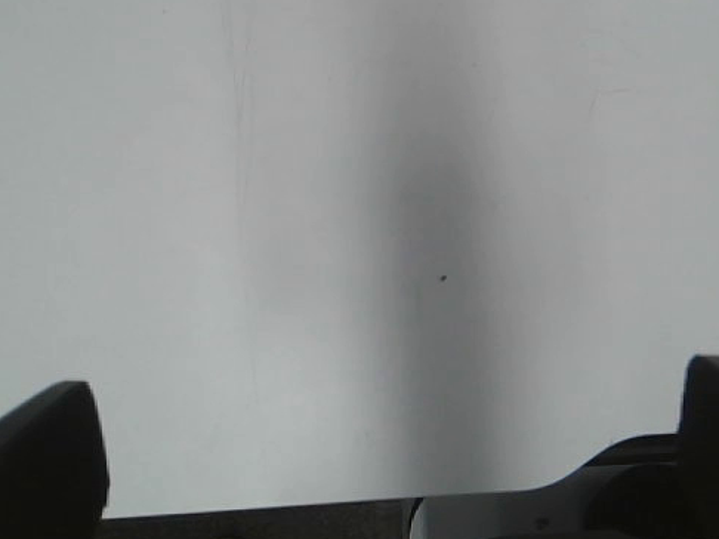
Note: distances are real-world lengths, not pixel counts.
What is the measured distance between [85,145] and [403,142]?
0.152 metres

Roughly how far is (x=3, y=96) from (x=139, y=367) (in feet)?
0.468

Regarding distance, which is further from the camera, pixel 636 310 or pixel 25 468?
pixel 636 310

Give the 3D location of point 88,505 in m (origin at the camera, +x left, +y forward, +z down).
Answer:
(0.042, 0.118, 0.037)

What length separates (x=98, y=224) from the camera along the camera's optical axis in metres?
0.357

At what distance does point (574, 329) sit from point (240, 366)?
16.7 centimetres

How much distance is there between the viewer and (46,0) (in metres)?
0.350

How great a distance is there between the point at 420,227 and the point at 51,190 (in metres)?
0.177

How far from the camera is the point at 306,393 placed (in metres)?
0.363

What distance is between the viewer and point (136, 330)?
0.360 meters

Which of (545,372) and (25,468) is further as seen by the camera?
(545,372)

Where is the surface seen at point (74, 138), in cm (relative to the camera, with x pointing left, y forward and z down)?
(13.5, 35.4, -6.2)

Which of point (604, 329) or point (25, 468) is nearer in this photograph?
point (25, 468)

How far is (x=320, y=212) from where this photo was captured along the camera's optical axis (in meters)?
0.358

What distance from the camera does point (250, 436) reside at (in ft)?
1.193

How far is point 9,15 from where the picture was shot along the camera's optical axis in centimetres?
35.0

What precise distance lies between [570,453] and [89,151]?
0.277 m

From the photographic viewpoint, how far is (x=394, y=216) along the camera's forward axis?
0.359m

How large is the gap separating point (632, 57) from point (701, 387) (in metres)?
0.284

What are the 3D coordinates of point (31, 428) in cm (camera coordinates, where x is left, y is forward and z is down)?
(4.4, 10.3, 2.1)

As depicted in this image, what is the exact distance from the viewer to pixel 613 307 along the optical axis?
1.188 feet
